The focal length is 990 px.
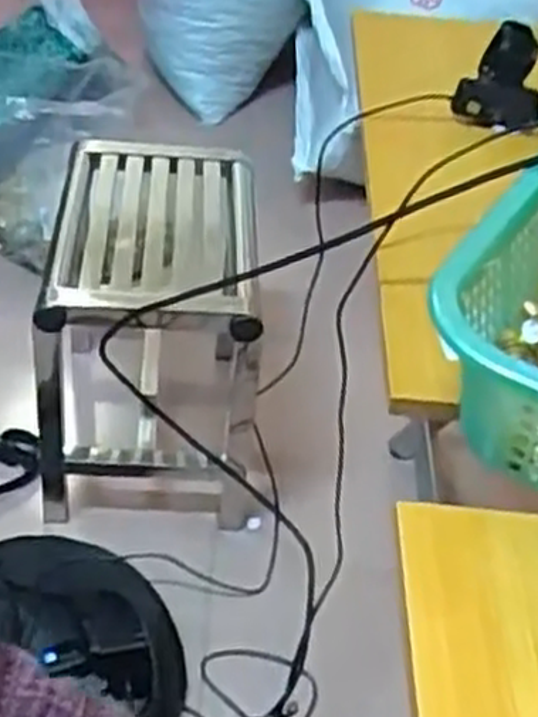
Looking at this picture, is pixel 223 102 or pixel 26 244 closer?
pixel 26 244

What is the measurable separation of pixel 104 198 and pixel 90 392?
29.9cm

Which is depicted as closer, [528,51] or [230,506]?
[528,51]

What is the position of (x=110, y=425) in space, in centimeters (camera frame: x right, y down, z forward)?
(-20.9, 8.7, 131.7)

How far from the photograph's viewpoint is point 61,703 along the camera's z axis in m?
0.342

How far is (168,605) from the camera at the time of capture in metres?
1.059

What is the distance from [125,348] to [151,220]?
0.642 ft

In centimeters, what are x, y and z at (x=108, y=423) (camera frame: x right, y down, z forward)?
(-21.1, 8.5, 131.6)

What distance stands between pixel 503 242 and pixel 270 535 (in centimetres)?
60.7

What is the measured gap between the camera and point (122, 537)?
1.113 metres

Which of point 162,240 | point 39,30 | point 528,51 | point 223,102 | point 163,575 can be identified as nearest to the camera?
point 528,51

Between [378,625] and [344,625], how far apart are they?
3.3 cm

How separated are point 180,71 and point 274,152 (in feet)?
1.026

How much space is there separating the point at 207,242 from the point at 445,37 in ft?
1.236

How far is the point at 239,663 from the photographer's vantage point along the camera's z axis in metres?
1.013

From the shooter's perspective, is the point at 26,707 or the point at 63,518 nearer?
the point at 26,707

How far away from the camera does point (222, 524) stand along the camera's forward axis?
44.07 inches

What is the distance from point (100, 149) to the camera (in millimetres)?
1115

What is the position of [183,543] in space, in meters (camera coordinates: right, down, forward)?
(-0.093, 0.198, 1.104)

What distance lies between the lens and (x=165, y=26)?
163.7 cm

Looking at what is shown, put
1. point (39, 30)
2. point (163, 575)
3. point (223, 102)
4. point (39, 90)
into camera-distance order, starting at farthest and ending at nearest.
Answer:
point (223, 102), point (39, 30), point (39, 90), point (163, 575)

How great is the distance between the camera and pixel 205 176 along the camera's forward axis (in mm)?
1138

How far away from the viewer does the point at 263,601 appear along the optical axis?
1.057m
